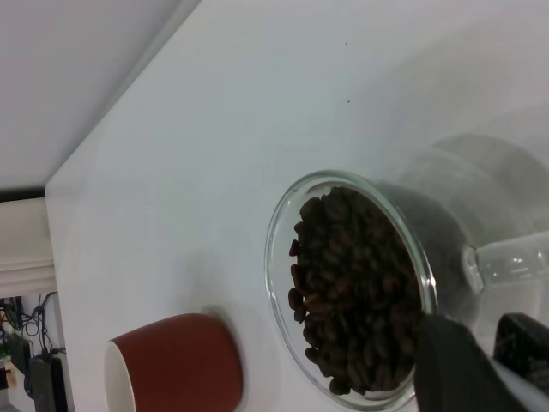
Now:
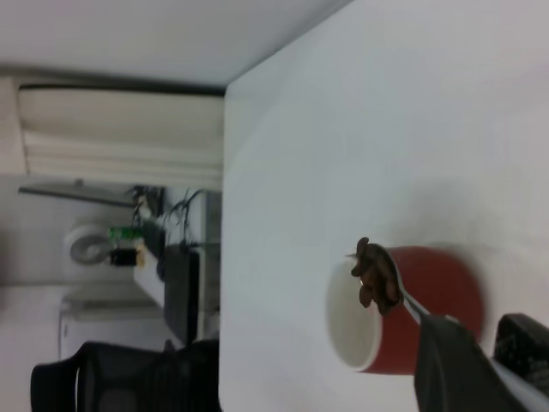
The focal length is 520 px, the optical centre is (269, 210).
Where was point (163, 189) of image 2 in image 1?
[19, 298]
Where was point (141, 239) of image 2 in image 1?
[8, 357]
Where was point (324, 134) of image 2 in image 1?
[120, 220]
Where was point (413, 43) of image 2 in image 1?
[160, 134]
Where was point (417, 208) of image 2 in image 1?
[188, 274]
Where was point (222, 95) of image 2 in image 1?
[43, 196]
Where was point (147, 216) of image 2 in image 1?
[10, 331]
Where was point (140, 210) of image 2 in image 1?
[3, 326]
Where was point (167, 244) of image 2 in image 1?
[32, 356]
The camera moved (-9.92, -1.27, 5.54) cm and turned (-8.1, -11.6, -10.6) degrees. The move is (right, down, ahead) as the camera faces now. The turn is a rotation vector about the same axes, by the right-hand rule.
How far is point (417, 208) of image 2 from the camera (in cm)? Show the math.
Same point in image 1: (188, 274)
Lens distortion: small
With the camera's turn undone = (188, 274) rotated by (8.1, 11.6, 10.6) degrees = (290, 194)
Shift in x = 290 - 417 = -127 px
Pixels from centre = 290 - 269 = 21 px
Depth = (focal length · move right - pixels from centre · move ahead) / shift = (520 · (-9.92) - 21 · 5.54) / (-127) = (-5158.4 - 116.34) / (-127) = -5274.74 / (-127) = 41.5 cm
